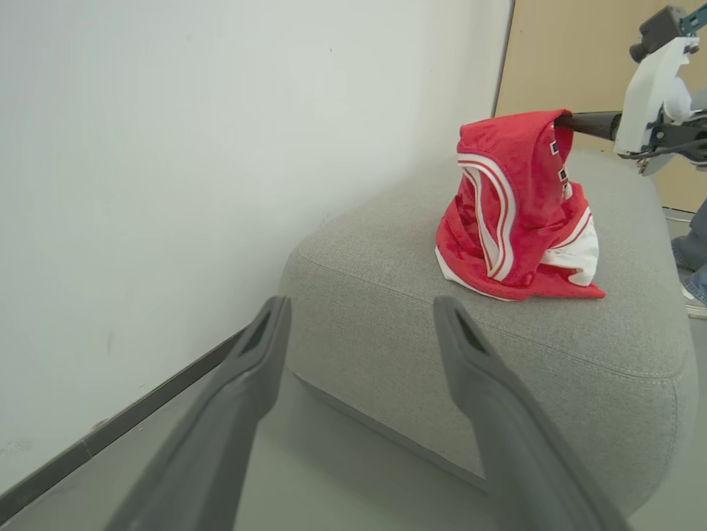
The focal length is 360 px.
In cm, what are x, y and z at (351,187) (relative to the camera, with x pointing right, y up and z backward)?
(-0.4, 23.4, -107.4)

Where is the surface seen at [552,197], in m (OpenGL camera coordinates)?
(0.227, 0.078, -0.394)

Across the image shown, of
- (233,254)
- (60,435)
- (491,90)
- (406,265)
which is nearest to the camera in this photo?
(406,265)

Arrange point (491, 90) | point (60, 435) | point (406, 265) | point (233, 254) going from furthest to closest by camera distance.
point (491, 90) > point (233, 254) > point (60, 435) > point (406, 265)

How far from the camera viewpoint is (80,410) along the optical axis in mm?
611

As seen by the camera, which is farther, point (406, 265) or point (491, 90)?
point (491, 90)

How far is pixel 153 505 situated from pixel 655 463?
506 mm

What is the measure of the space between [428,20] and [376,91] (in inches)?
14.61

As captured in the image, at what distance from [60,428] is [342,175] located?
2.665 ft

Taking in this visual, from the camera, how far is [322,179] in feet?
3.103

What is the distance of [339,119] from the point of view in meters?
0.925

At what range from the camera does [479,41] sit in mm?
1535

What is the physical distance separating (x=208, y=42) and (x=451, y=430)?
2.323 feet

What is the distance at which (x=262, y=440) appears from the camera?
2.142 ft

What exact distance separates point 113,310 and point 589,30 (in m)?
2.174

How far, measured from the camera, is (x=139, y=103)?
538mm

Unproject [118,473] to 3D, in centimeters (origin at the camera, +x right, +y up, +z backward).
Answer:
(-39.0, -34.7, -60.3)

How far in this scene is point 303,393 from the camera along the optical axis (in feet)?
2.438

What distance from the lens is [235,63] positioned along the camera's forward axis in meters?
0.640

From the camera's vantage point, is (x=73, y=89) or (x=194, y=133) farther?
(x=194, y=133)

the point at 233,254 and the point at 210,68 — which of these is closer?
the point at 210,68

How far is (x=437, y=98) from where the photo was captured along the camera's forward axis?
53.67 inches

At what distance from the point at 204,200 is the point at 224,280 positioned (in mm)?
185
